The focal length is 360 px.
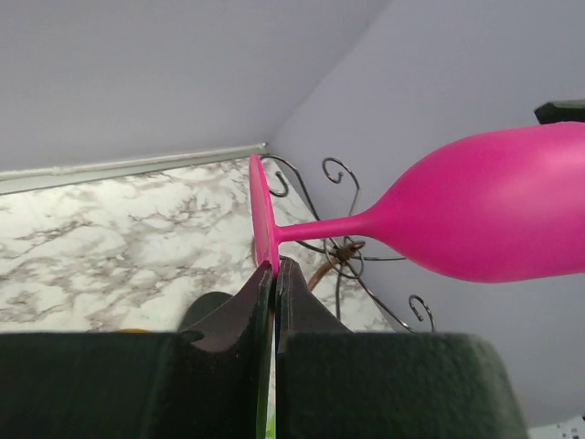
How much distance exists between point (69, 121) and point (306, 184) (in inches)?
23.58

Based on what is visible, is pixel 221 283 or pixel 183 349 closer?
pixel 183 349

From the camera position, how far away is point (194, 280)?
2.033 feet

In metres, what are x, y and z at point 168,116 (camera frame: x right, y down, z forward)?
(-0.231, -0.195, 0.647)

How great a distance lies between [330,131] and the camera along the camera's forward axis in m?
0.917

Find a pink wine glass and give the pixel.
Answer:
(494, 220)

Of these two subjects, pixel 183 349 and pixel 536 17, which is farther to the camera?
pixel 536 17

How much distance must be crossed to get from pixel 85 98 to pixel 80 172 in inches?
5.88

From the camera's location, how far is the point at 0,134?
46.9cm

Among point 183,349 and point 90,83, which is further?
point 90,83

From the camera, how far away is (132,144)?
650mm

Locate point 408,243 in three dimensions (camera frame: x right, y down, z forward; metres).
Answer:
(0.054, 0.009, 0.172)

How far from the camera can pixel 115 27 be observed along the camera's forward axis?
439 mm

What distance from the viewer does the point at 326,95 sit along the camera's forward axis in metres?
0.897

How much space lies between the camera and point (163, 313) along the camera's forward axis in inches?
21.79

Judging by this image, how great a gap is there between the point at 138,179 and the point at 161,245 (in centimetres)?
14.0

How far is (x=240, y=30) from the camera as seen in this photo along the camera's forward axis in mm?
573

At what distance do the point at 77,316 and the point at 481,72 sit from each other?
0.819m
